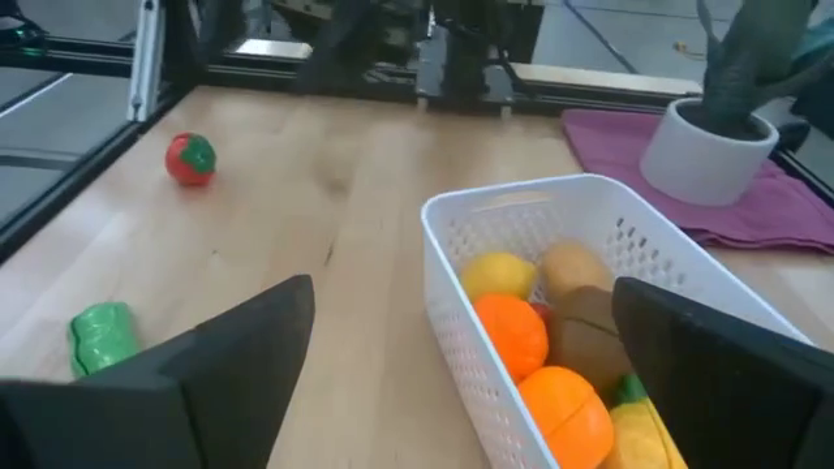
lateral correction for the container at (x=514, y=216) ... Right.
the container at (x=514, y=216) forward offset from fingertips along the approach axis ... 6.9 inches.
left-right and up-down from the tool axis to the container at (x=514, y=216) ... Right: 2.2 inches; down: 1.4 inches.
